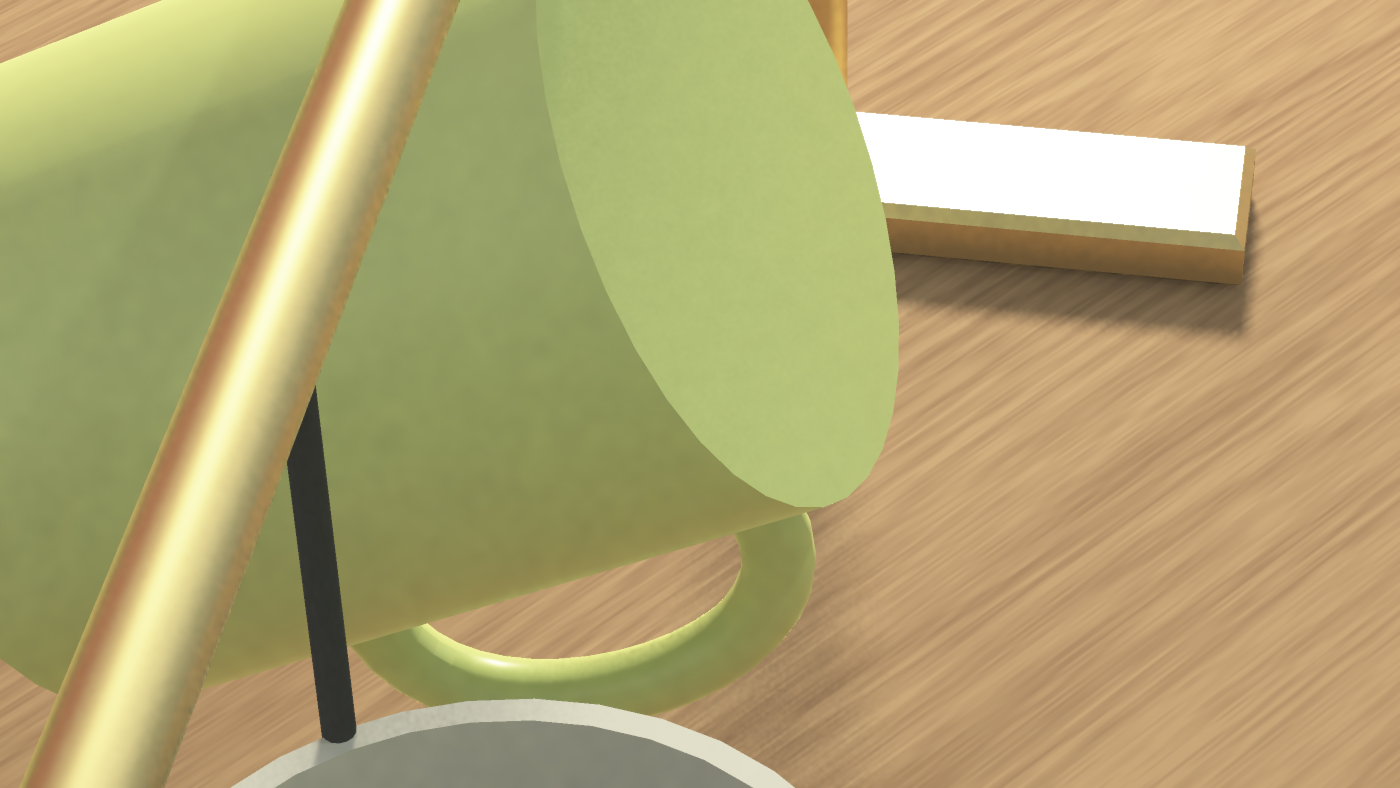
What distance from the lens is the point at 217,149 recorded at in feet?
1.522

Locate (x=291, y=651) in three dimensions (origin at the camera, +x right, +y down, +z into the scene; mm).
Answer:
(-52, 33, 500)

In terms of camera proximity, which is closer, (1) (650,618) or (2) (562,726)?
(2) (562,726)

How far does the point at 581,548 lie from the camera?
47.4 centimetres

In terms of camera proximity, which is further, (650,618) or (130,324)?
(650,618)

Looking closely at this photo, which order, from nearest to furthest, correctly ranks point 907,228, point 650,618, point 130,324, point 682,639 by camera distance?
1. point 130,324
2. point 682,639
3. point 650,618
4. point 907,228

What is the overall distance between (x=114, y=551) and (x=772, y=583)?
0.295ft

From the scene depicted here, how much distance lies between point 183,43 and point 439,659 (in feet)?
0.350

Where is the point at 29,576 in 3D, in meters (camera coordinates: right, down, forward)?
(-0.083, 0.023, 0.486)

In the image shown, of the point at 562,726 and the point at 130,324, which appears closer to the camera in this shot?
the point at 562,726

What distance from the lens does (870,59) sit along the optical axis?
0.773 m

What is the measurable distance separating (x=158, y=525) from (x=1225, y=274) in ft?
1.360

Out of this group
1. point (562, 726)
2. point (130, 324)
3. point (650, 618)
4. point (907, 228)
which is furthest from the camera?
point (907, 228)

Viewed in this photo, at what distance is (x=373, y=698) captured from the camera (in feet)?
2.119

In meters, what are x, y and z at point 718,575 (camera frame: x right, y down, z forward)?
(0.003, 0.031, 0.666)

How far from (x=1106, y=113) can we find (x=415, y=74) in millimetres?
396

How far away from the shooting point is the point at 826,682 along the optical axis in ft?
2.120

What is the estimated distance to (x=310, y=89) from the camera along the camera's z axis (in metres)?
0.374

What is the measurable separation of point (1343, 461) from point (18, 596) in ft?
0.908

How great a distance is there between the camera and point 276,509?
1.543 feet

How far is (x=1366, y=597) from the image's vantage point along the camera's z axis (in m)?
0.658

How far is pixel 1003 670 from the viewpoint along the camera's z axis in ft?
2.123

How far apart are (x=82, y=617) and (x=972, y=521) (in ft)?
0.729
